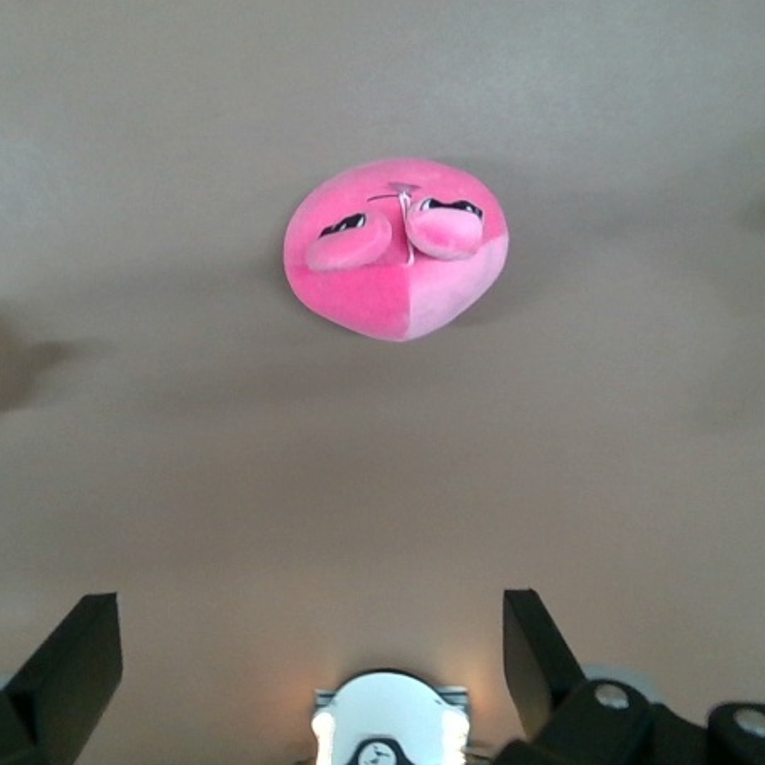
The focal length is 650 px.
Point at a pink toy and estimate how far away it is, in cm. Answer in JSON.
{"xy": [395, 247], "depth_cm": 46.3}
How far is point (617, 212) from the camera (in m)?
0.594
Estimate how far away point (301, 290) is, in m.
0.551
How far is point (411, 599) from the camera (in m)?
0.743
